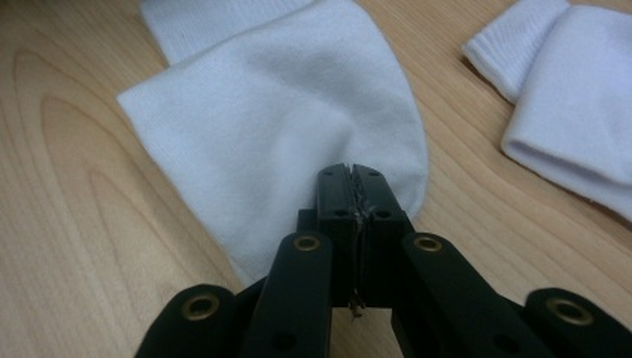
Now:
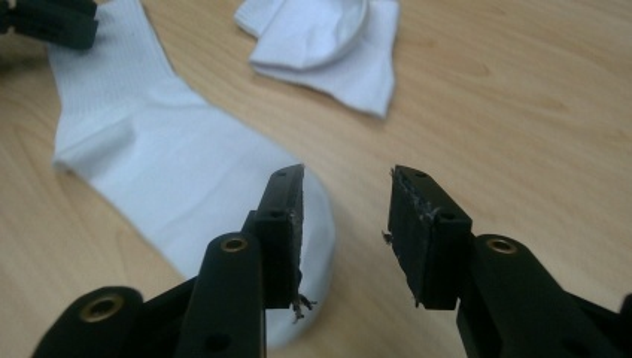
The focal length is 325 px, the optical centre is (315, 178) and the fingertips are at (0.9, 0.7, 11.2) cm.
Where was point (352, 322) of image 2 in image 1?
out of view
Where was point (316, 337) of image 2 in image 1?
out of view
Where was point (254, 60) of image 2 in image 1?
[522, 140]
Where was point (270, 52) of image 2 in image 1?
[555, 135]
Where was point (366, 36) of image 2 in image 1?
out of view
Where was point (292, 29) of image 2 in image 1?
[577, 93]
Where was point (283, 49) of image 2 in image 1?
[580, 135]
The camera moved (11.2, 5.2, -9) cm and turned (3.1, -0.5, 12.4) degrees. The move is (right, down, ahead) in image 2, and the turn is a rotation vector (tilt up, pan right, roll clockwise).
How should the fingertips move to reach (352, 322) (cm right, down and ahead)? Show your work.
Same point in image 1: out of view, so can't triangulate
Estimated depth ≈ 14.6 cm
Right of the camera = (x − centre x) × depth / focal length = (352 − 315) × 14.6 / 325 = 1.7 cm
Down from the camera = (y − centre y) × depth / focal length = (322 − 178) × 14.6 / 325 = 6.5 cm
Offset = (right, down, depth) − fingertips = (1.7, 6.5, 14.6) − (0.9, 0.7, 11.2) = (0.8, 5.8, 3.4) cm
Between the fingers? no
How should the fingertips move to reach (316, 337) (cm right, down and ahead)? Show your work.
Same point in image 1: out of view, so can't triangulate
Estimated depth ≈ 14.4 cm
Right of the camera = (x − centre x) × depth / focal length = (316 − 315) × 14.4 / 325 = 0.0 cm
Down from the camera = (y − centre y) × depth / focal length = (337 − 178) × 14.4 / 325 = 7.0 cm
Offset = (right, down, depth) − fingertips = (0.0, 7.0, 14.4) − (0.9, 0.7, 11.2) = (-0.9, 6.3, 3.2) cm
Between the fingers? no
